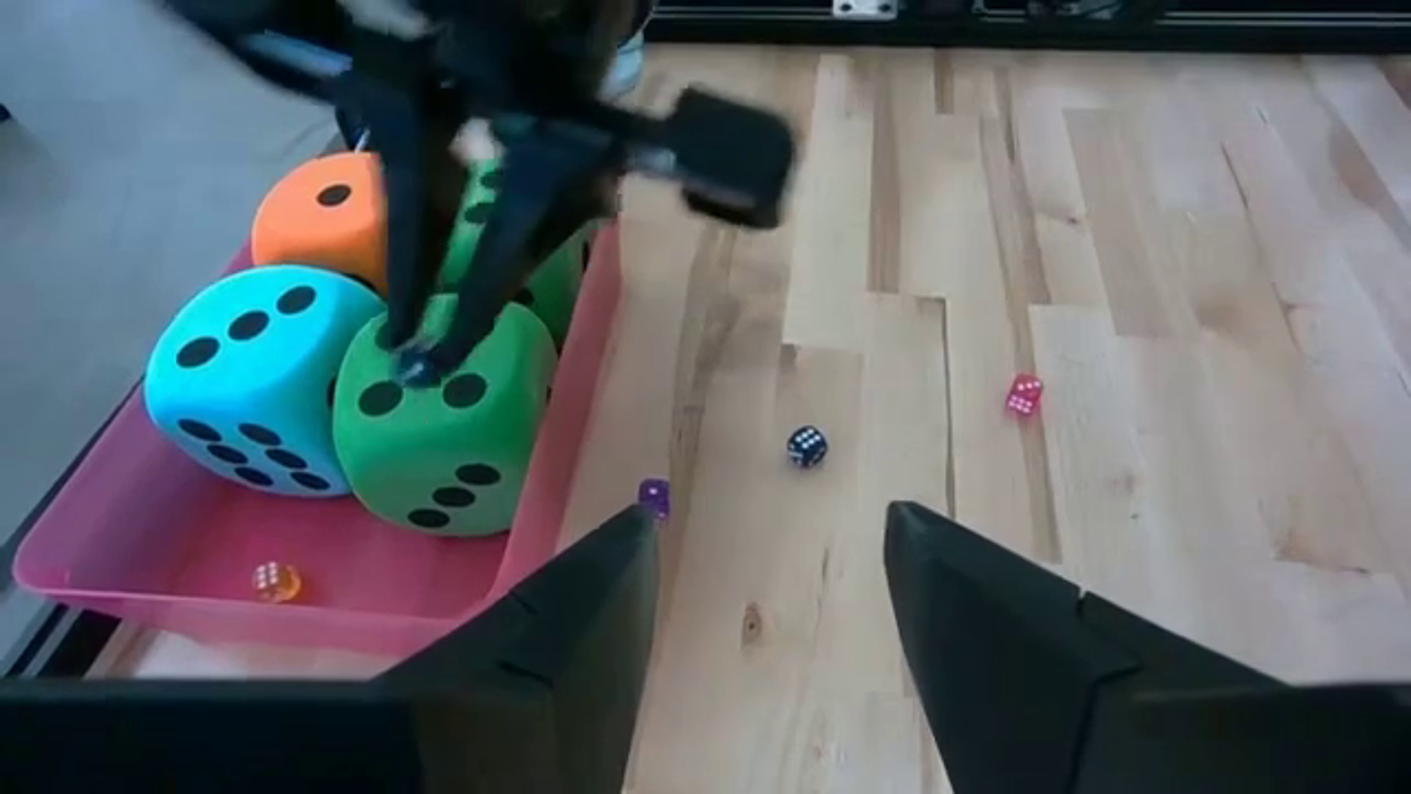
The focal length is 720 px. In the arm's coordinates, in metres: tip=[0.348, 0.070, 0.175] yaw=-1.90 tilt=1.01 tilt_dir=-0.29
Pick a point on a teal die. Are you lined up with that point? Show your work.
Teal die: at (239, 378)
Spot straight below the gripper: (778, 773)
Gap right in the image ≈ -0.208 m
Gap up in the image ≈ 0.131 m
Image right, in the arm's axes = (cos(yaw), sin(yaw)) = (cos(-1.90), sin(-1.90)) = (-0.323, -0.946)
Image up, in the arm's axes = (-sin(yaw), cos(yaw)) = (0.946, -0.323)
Move = gap right × image right + gap up × image up = -0.208 × (-0.323, -0.946) + 0.131 × (0.946, -0.323) = (0.191, 0.154) m
Goal = tip + move = (0.348, 0.070) + (0.191, 0.154) = (0.539, 0.224) m
Length of the move = √(0.191² + 0.154²) = 0.245 m
Lined up (within 0.02 m)? 0.245 ≥ 0.02, so no
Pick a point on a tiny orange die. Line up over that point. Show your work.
Tiny orange die: at (274, 578)
Spot straight below the gripper: (778, 773)
Gap right in the image ≈ -0.211 m
Gap up in the image ≈ 0.075 m
Image right, in the arm's axes = (cos(yaw), sin(yaw)) = (cos(-1.90), sin(-1.90)) = (-0.323, -0.946)
Image up, in the arm's axes = (-sin(yaw), cos(yaw)) = (0.946, -0.323)
Move = gap right × image right + gap up × image up = -0.211 × (-0.323, -0.946) + 0.075 × (0.946, -0.323) = (0.139, 0.175) m
Goal = tip + move = (0.348, 0.070) + (0.139, 0.175) = (0.487, 0.245) m
Length of the move = √(0.139² + 0.175²) = 0.223 m
Lined up before the move (within 0.02 m)? 0.223 ≥ 0.02, so no
